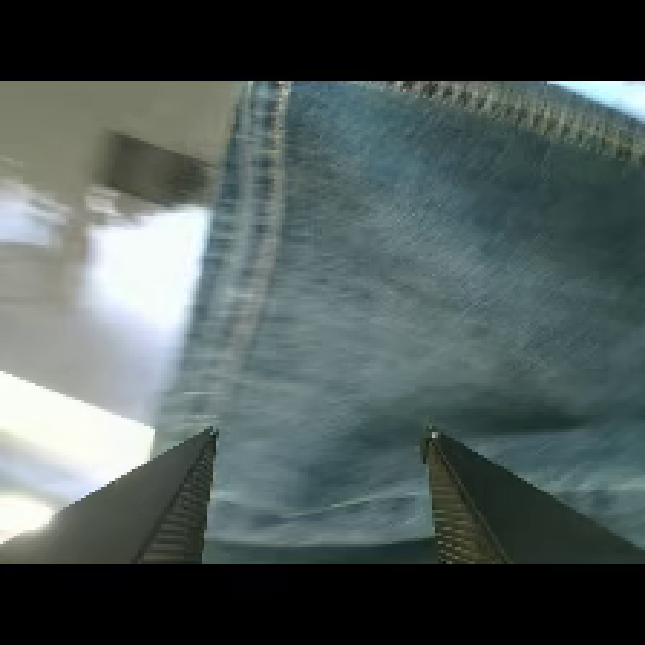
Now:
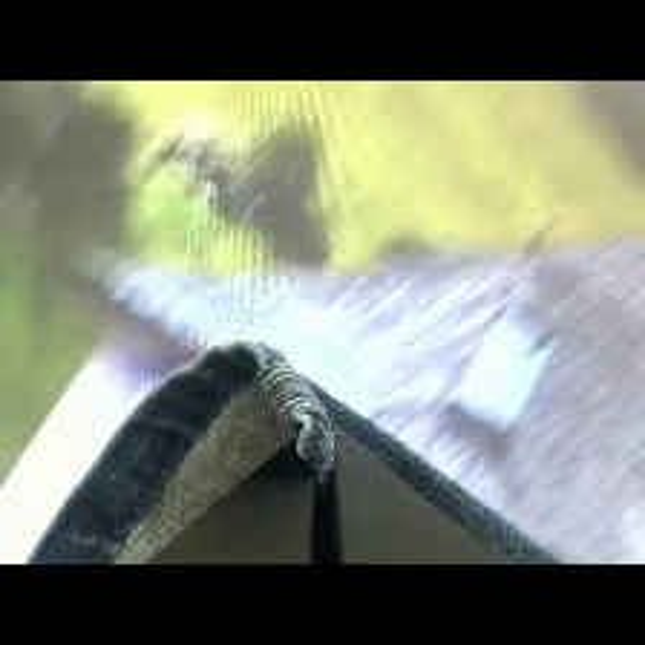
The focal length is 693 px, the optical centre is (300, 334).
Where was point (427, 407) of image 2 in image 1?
out of view
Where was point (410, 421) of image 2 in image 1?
out of view
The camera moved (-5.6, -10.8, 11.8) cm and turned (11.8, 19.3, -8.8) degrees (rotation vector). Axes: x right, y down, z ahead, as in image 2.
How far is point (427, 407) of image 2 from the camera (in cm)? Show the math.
Same point in image 1: out of view, so can't triangulate
Estimated depth ≈ 21.3 cm
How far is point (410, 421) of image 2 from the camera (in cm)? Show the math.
Same point in image 1: out of view, so can't triangulate
Estimated depth ≈ 21.2 cm
